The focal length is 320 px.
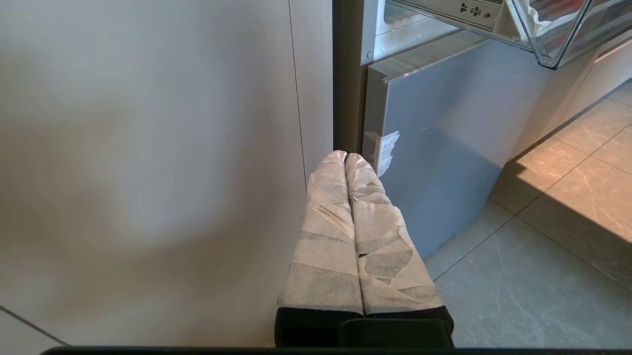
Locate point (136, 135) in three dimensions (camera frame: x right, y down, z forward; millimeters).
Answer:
(-192, -52, 347)

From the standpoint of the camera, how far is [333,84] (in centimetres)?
51.6

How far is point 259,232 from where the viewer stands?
22.89 inches

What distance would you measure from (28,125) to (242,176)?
24.6cm

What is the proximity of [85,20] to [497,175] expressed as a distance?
3.552ft

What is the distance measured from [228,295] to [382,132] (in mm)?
431

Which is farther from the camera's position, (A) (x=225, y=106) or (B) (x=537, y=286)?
(B) (x=537, y=286)

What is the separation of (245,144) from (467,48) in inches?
15.06

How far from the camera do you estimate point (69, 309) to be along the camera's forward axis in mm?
424

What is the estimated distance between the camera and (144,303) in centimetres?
50.3

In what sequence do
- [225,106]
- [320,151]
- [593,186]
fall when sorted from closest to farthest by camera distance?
[225,106]
[320,151]
[593,186]

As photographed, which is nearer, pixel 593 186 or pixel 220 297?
pixel 220 297

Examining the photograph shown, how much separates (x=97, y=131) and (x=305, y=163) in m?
0.306

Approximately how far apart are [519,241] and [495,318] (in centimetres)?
32.3

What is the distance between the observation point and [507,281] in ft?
3.364

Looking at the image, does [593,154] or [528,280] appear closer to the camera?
[528,280]

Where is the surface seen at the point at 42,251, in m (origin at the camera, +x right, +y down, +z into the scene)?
(-0.303, 0.076, 0.357)

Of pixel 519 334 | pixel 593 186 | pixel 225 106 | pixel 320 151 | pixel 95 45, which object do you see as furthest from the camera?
pixel 593 186

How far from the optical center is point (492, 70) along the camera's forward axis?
1.953 feet

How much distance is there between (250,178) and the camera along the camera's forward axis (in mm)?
491

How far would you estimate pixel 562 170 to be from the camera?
1344mm

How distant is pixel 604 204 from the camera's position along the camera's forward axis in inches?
47.43

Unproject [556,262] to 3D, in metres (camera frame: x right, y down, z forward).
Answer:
(0.807, 0.263, 1.061)
